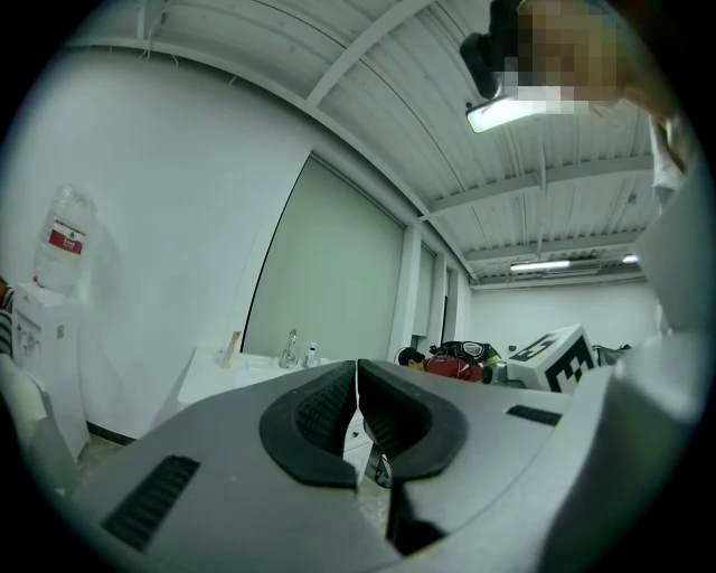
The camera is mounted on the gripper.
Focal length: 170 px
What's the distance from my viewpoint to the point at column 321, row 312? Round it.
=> About 132 centimeters.
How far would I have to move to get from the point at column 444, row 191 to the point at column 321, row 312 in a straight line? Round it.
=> About 205 centimeters.
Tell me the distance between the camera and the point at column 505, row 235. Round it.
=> About 227 centimeters.
